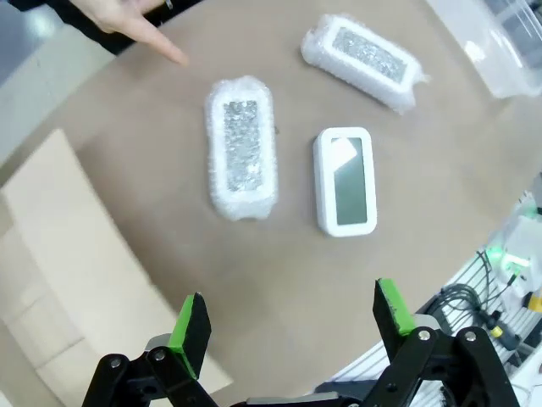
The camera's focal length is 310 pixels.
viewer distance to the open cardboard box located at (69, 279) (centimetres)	28.2
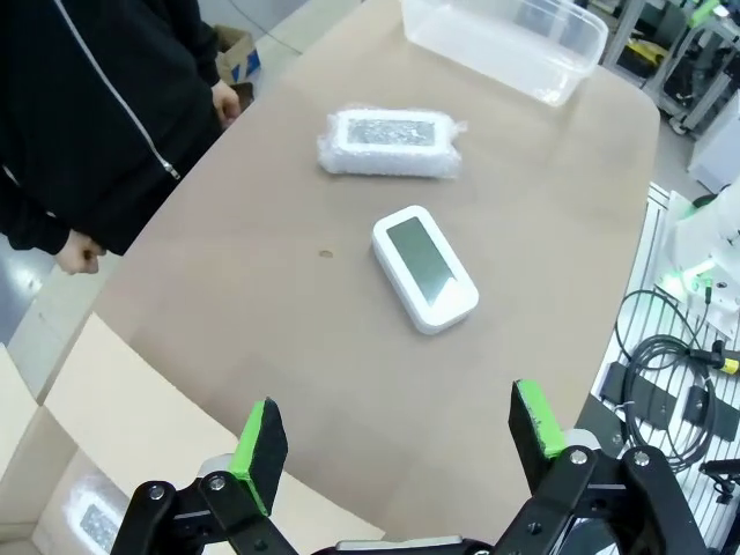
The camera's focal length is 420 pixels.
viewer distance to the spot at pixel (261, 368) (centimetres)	45.3
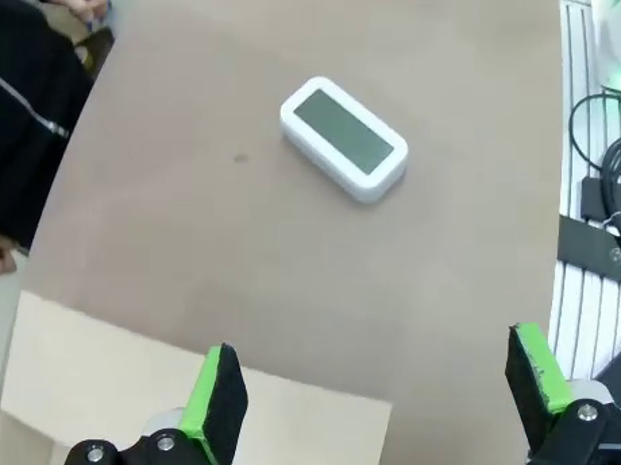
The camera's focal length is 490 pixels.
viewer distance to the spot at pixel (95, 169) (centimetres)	56.1
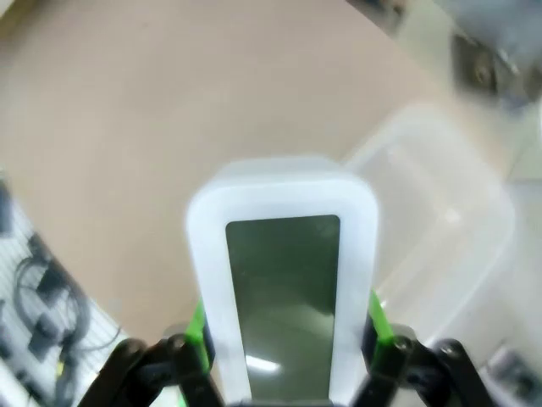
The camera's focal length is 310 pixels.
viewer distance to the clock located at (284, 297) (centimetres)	10.7
